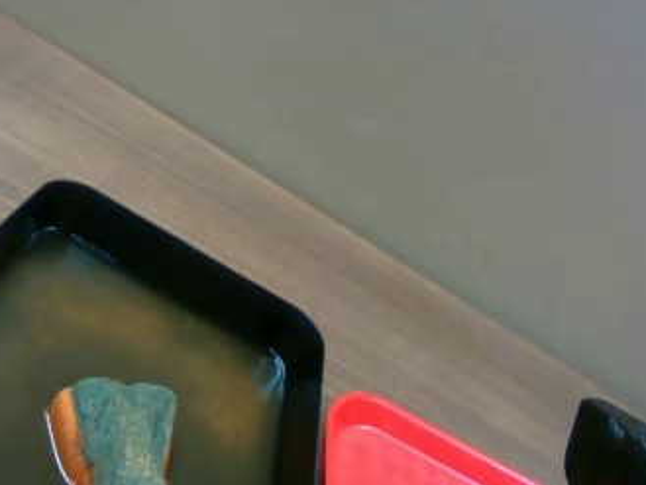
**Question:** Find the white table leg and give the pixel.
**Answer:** Not in view

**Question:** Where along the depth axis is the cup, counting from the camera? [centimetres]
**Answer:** Not in this picture

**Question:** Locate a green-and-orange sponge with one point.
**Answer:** <130, 466>

